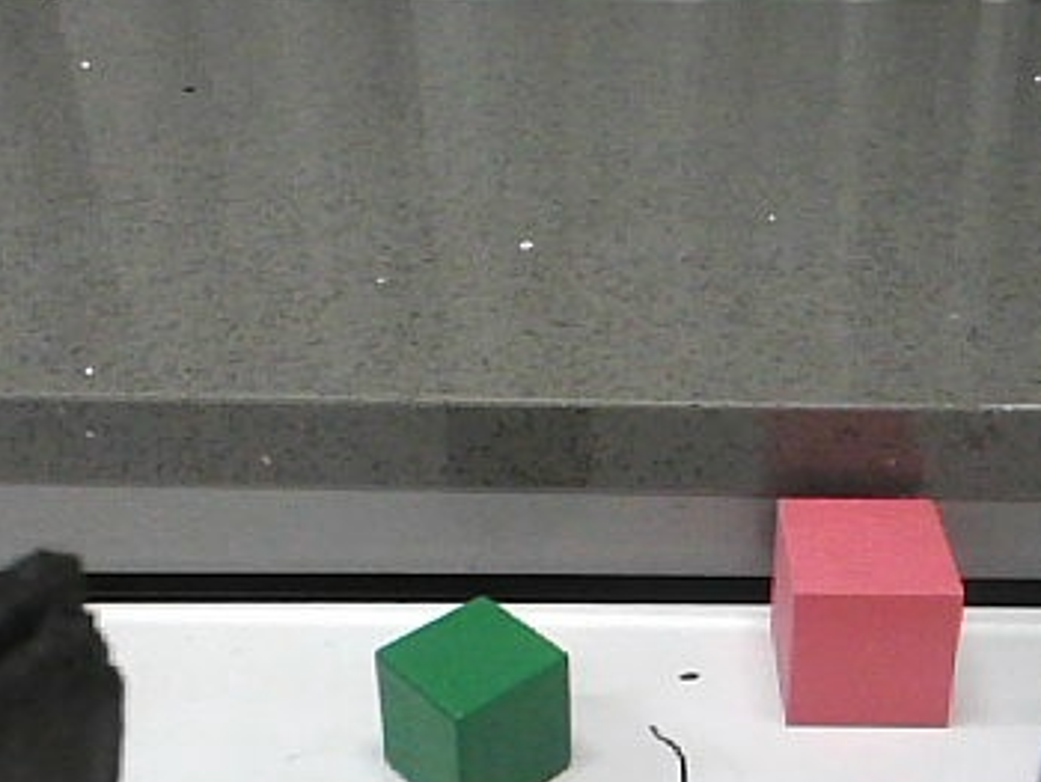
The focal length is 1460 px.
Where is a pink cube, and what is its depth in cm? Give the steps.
Location: (869, 593)
Endpoints: (867, 501), (867, 724)
Span in pixels = 724 − 501 = 223 px
Real span ≈ 8.1 cm
Depth = focal length × real span / span in pixels = 1460 × 8.1 / 223 = 53.0 cm
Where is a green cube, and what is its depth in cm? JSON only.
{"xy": [474, 688], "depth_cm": 47.7}
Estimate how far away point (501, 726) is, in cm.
48.0
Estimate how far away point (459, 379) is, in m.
0.569
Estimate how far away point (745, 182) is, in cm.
76.1
